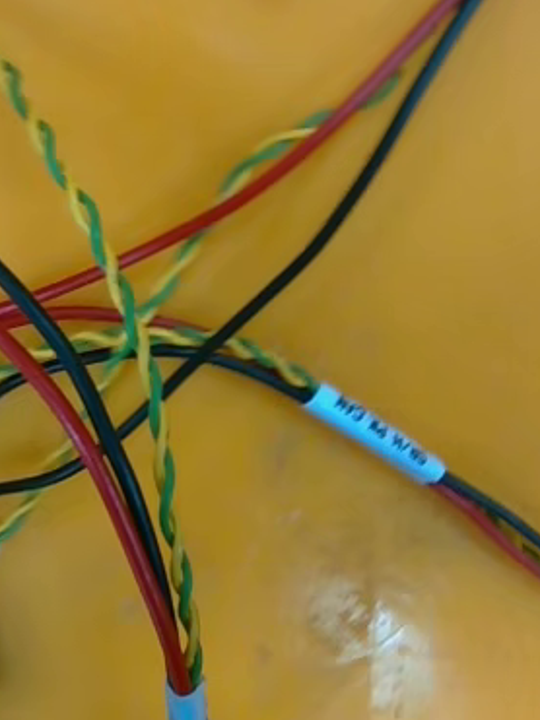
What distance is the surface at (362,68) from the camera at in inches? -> around 4.0 inches
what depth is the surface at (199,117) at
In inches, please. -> around 4.0 inches
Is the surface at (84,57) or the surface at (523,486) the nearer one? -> the surface at (84,57)
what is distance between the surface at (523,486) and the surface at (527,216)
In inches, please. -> around 1.7 inches
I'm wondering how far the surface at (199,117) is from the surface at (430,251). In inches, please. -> around 1.4 inches
